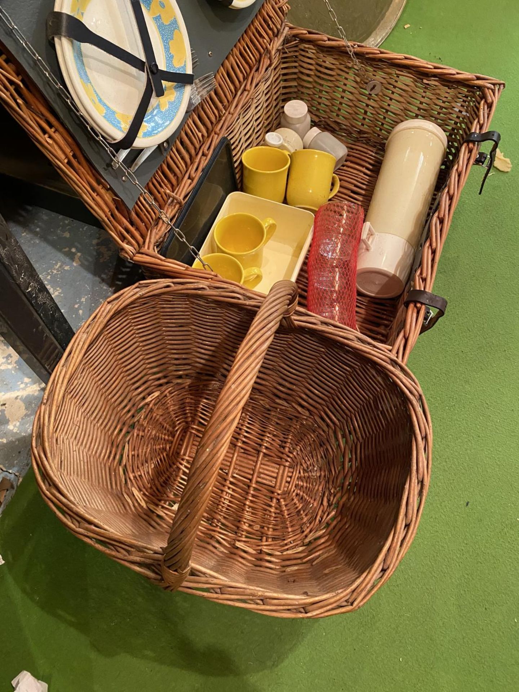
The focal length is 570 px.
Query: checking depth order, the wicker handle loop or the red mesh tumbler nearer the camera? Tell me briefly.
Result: The wicker handle loop is the nearer one.
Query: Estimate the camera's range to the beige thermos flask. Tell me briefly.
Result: About 31.9 inches from the camera.
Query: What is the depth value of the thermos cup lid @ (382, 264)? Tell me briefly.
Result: 30.3 inches from the camera.
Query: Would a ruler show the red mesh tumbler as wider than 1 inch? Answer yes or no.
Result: Yes.
